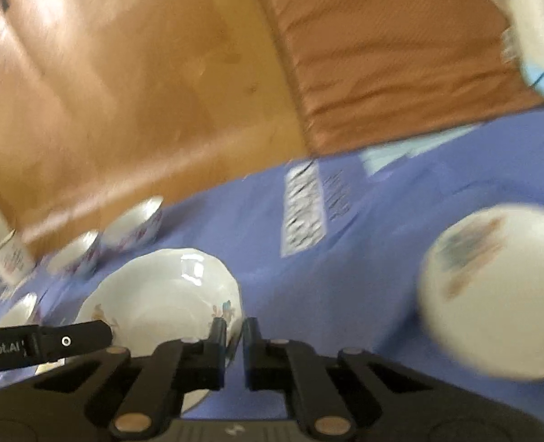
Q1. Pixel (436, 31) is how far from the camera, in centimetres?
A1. 39.0 centimetres.

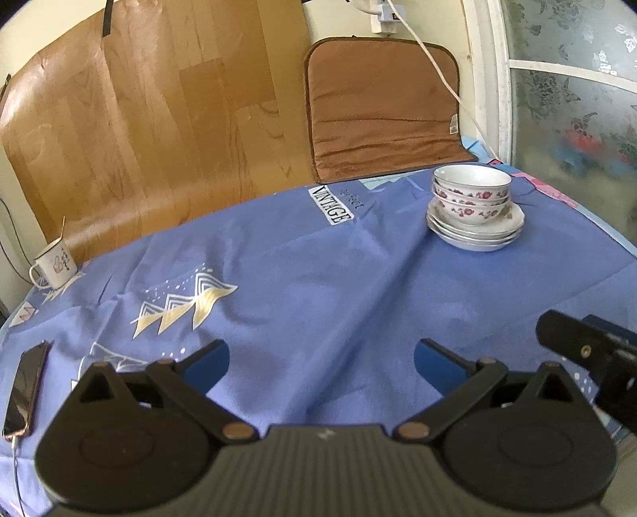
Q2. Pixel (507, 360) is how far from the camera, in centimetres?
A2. 19.4 centimetres.

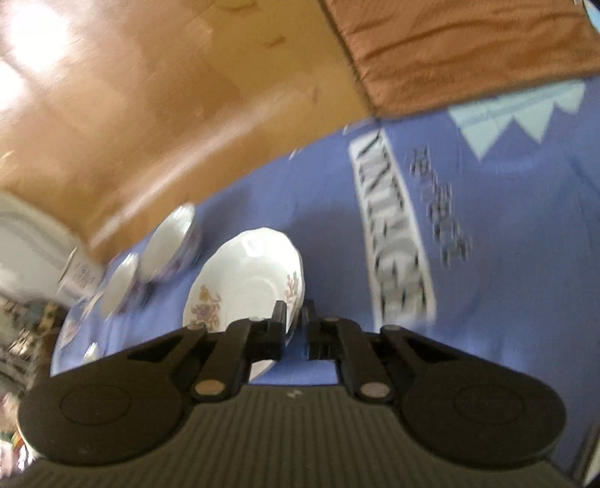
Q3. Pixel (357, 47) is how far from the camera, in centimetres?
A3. 24.9 centimetres.

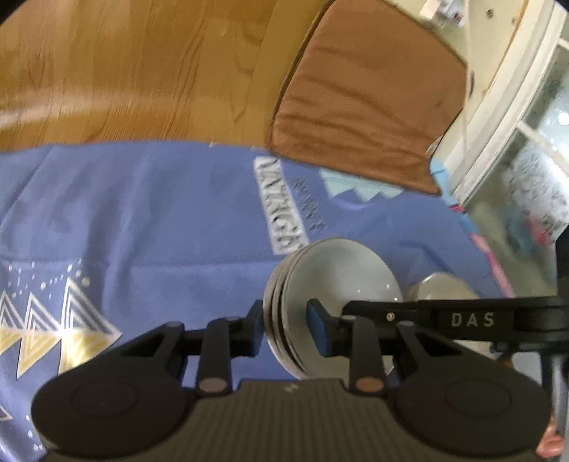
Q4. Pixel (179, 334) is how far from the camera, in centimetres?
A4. 8.6 centimetres.

